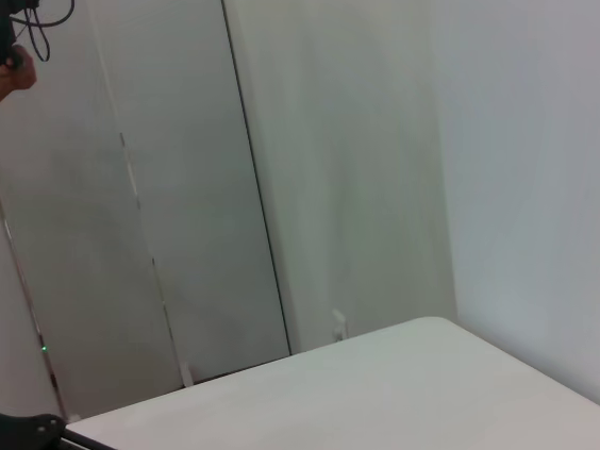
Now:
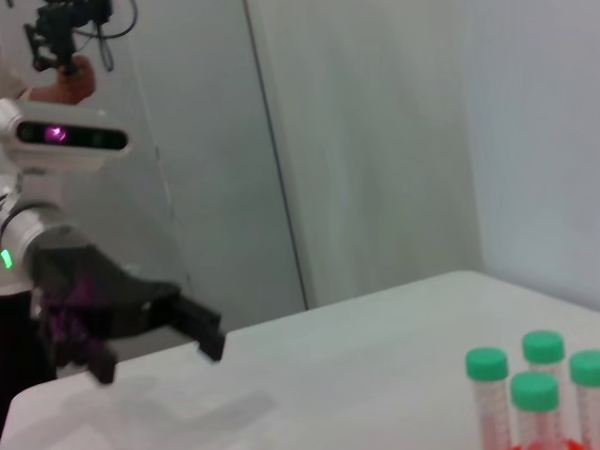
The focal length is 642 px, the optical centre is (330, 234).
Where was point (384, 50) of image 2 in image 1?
[359, 52]
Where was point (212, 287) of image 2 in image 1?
[181, 284]
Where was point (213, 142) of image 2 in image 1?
[183, 130]
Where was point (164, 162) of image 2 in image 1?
[129, 151]
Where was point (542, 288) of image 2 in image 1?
[521, 354]
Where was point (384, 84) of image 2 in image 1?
[359, 89]
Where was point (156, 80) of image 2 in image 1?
[121, 62]
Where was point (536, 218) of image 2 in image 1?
[518, 276]
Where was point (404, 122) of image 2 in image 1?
[380, 135]
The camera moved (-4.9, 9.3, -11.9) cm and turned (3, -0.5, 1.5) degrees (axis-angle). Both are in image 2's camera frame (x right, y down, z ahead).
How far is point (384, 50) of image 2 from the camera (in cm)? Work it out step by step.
Match in image 1: (359, 52)
Lens distortion: small
Corrected for the turn = (359, 52) rotated by (-3, 0.5, -1.5) degrees = (360, 87)
Disparity in y = 87 - 50 = 37 px
Pixels from centre = 87 - 234 = -147 px
Depth = (focal length * move down - pixels from centre * move ahead) / disparity = (642 * 9.3 - (-147) * (-11.9)) / 37 = (5970.6 - 1749.3) / 37 = 4221.3 / 37 = 114.1 cm
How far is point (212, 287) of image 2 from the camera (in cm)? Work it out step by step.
Match in image 1: (181, 284)
Lens distortion: small
Corrected for the turn = (181, 284) rotated by (-3, 0.5, -1.5) degrees = (188, 322)
Disparity in y = 322 - 287 = 35 px
Pixels from centre = 322 - 234 = 88 px
Depth = (focal length * move down - pixels from centre * move ahead) / disparity = (642 * 9.3 - 88 * (-11.9)) / 35 = (5970.6 - (-1047.2)) / 35 = 7017.8 / 35 = 200.5 cm
